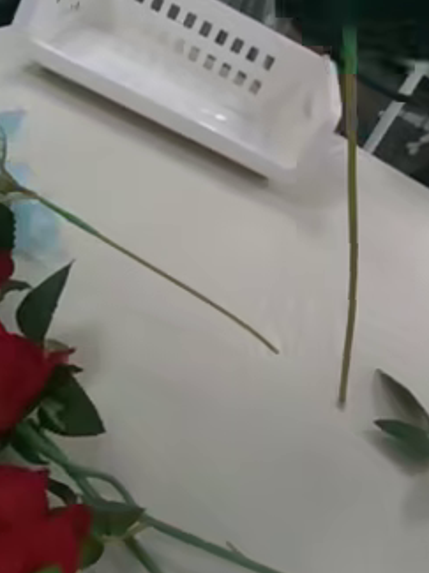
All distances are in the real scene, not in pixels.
Input: Kindly provide the distance between point (255, 103) and point (48, 394).
Output: 71.6 cm.
Input: What's the distance to point (249, 388) from the camera position?
Output: 52.4 cm.
Input: Am I right that point (9, 6) is closer to the camera than point (149, 554), or not? Write 1 for yes and 0 for no.
Output: 0
Input: Let me know the depth of point (255, 103).
Output: 99.0 cm.
Input: Between point (105, 251) and point (105, 94), which is at greater depth?
Output: Point (105, 94).
